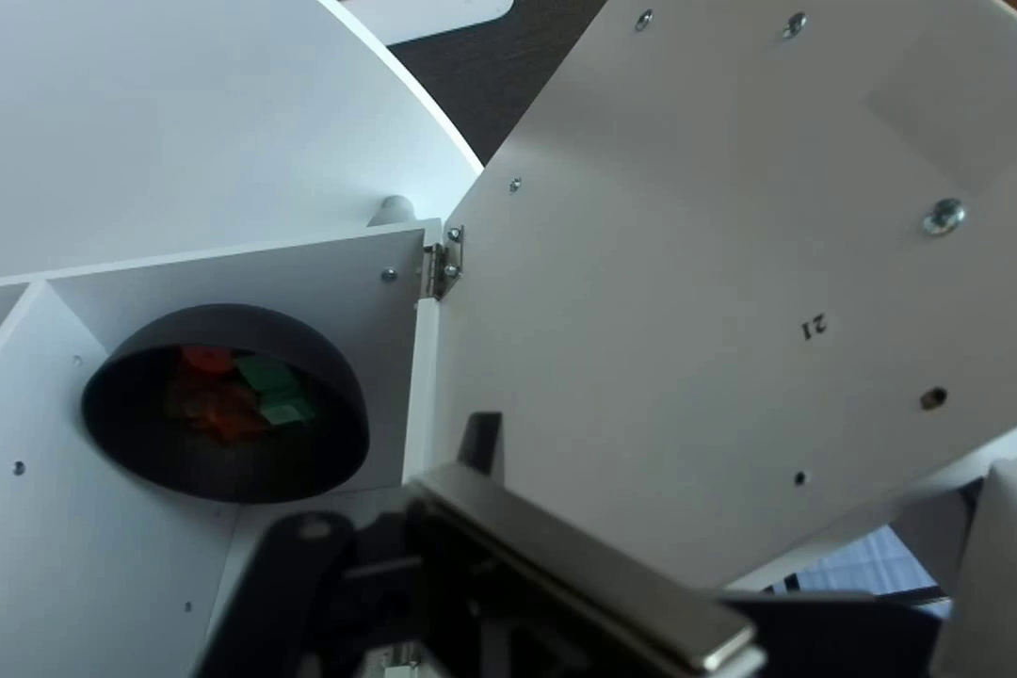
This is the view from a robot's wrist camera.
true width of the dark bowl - 168 mm
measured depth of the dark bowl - 498 mm
